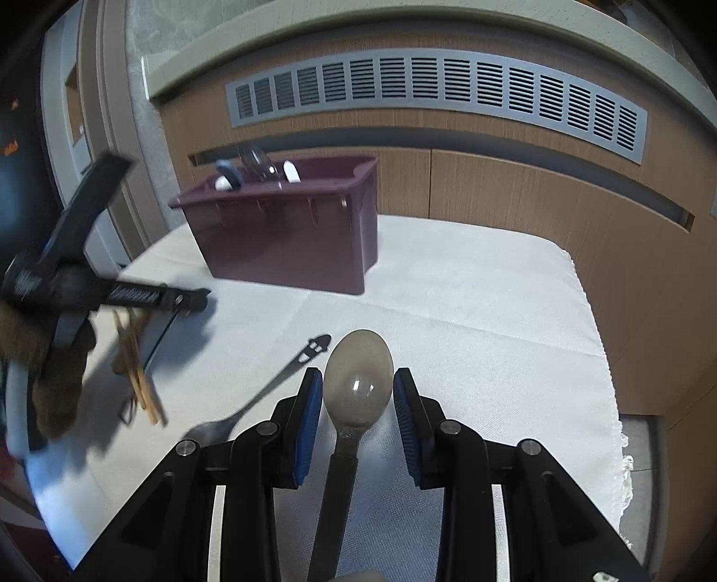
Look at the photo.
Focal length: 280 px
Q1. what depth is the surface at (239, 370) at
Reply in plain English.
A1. 18.7 cm.

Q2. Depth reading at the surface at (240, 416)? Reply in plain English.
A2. Maybe 15.9 cm.

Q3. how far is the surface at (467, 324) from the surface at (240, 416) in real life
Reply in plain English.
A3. Straight line: 17.8 cm.

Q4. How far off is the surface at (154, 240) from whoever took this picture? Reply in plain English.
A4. The surface at (154, 240) sits about 43.0 cm away.

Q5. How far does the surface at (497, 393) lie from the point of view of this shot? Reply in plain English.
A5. About 15.6 cm.

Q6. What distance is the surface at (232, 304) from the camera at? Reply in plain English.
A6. Depth: 24.5 cm.

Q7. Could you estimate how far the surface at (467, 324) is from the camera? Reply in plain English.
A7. It's roughly 20.4 cm from the lens.

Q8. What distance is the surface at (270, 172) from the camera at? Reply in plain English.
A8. Around 22.3 cm.

